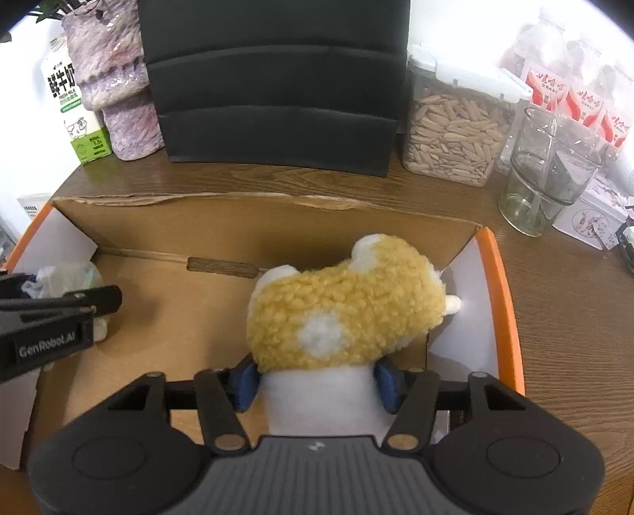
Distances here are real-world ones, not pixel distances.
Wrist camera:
Euclidean pixel column 320, row 229–pixel column 154, row 359 ... 138 millimetres.
distance from camera to pixel column 523, row 122 ... 190 millimetres.
camera range to pixel column 154, row 359 ... 173 millimetres.
pixel column 320, row 229 depth ... 163 millimetres.
pixel column 541, row 365 camera depth ... 165 millimetres.
pixel column 117, row 276 depth from viewpoint ... 208 millimetres.
camera depth of pixel column 308, row 365 ... 119 millimetres.
